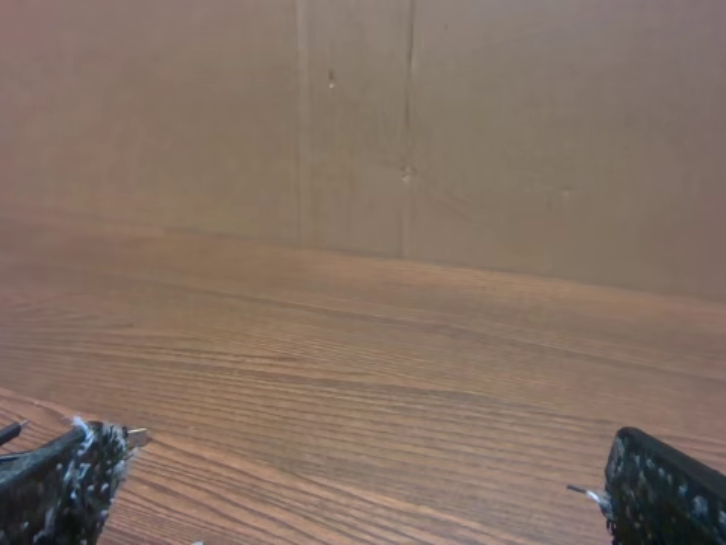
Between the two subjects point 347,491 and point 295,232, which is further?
point 295,232

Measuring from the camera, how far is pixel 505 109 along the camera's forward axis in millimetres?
551

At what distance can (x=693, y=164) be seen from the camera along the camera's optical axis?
510mm

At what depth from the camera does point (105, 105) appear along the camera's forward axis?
72.6 centimetres

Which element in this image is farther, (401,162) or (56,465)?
(401,162)

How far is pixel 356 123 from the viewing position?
24.14 inches

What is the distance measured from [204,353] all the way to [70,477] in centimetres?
39.5

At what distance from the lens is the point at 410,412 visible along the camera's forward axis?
381mm

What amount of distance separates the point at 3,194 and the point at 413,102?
753mm

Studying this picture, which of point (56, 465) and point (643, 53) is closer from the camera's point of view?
point (56, 465)

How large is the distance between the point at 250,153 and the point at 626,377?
0.527 metres

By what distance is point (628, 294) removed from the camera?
1.848 ft

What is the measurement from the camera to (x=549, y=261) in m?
0.598

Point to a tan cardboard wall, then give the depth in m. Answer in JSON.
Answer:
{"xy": [406, 121], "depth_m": 0.593}

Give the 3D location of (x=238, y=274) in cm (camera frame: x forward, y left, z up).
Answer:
(61.4, 15.5, -0.3)

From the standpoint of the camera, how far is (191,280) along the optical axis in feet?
1.957

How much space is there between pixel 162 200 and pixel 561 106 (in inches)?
22.72

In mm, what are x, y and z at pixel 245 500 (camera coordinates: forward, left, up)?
(310, 74, -143)
